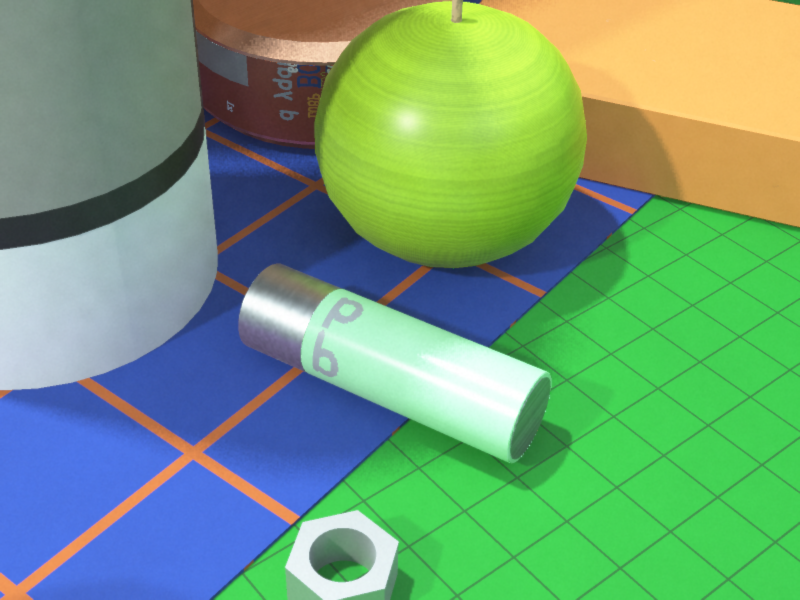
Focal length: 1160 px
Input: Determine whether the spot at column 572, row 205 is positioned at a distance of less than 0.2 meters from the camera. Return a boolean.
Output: False
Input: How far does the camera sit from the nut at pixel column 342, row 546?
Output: Somewhere near 0.229 meters.
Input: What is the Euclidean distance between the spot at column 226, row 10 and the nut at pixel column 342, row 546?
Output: Roughly 0.176 meters.
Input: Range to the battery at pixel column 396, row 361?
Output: Its depth is about 0.249 meters.
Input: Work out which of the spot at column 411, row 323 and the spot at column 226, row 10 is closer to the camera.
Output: The spot at column 411, row 323 is in front.
